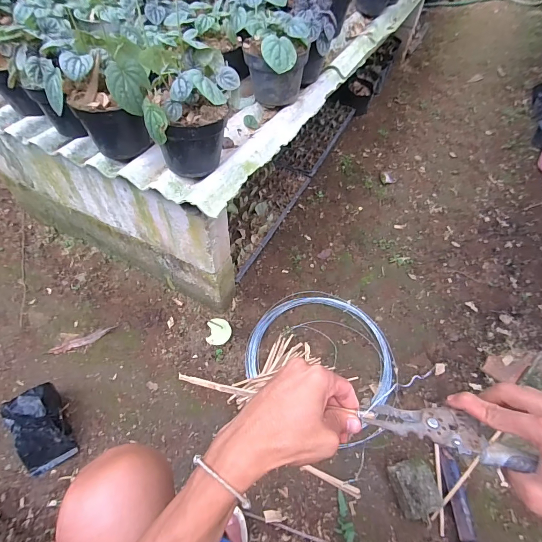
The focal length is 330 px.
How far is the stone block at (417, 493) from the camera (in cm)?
66.7
